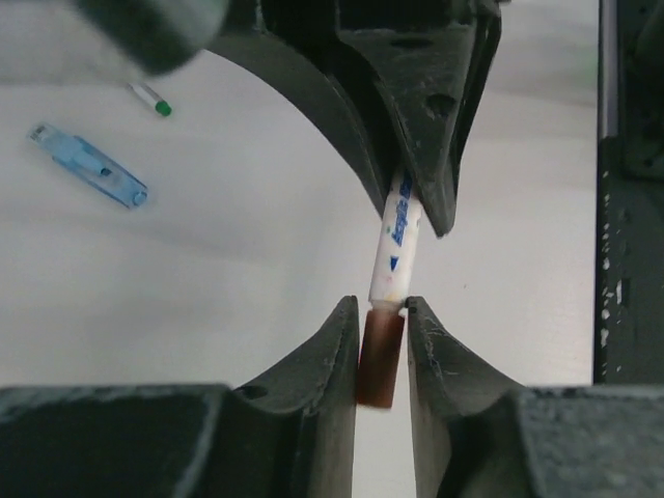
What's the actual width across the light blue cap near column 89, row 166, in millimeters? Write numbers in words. Twenty-five millimetres
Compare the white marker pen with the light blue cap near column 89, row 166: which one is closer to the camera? The white marker pen
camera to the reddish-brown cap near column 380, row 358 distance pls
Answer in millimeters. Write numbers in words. One hundred thirty-four millimetres
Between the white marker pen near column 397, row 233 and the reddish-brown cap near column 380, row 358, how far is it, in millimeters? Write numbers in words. Forty-one millimetres
